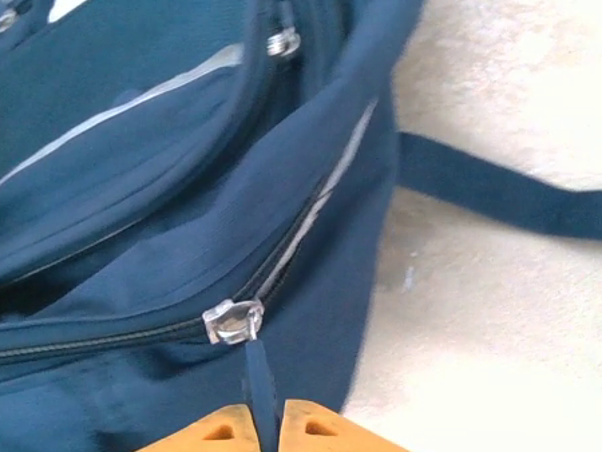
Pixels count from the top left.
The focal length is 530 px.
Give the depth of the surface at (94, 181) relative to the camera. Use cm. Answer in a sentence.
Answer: The depth is 15.9 cm.
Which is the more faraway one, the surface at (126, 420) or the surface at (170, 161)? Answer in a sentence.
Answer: The surface at (170, 161) lies farther out.
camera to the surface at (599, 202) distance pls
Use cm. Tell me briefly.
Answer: Close to 22.6 cm.
